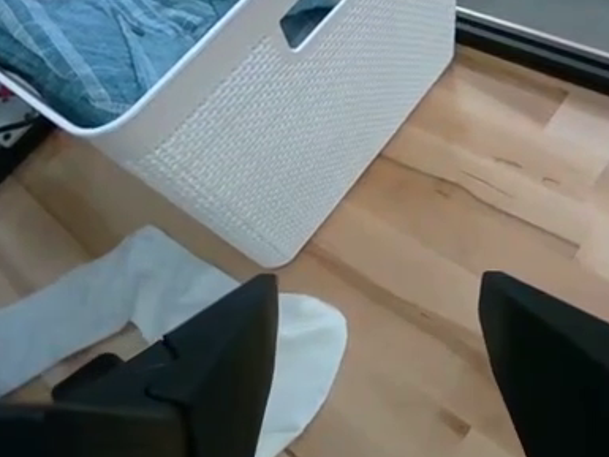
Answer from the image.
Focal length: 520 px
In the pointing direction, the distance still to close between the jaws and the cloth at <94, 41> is 0.222 m.
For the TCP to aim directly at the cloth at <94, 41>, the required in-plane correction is 0.158 m to the left and 0.045 m up.
